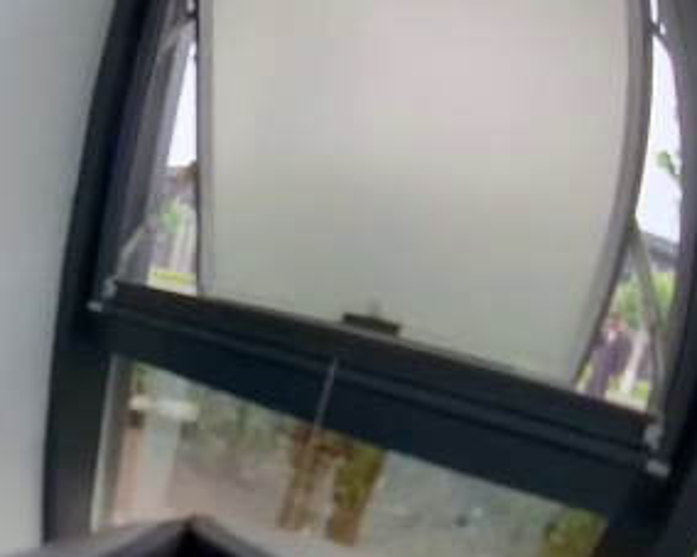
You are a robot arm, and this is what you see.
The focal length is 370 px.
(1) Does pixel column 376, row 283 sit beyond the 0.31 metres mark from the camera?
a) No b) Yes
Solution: b
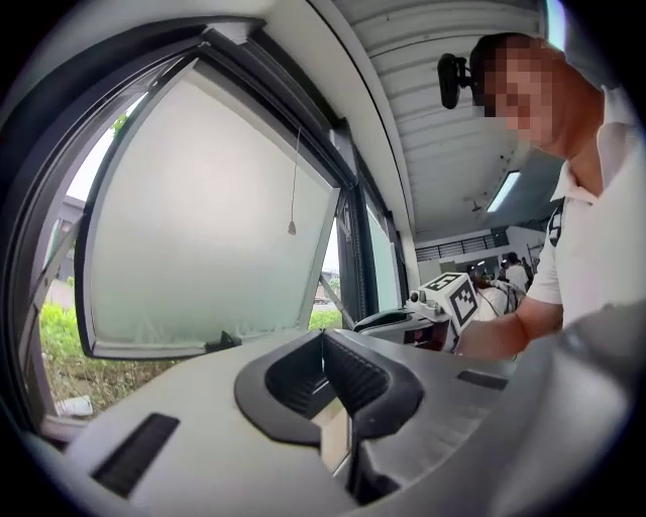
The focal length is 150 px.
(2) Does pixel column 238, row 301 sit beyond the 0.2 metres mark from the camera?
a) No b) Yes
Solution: b
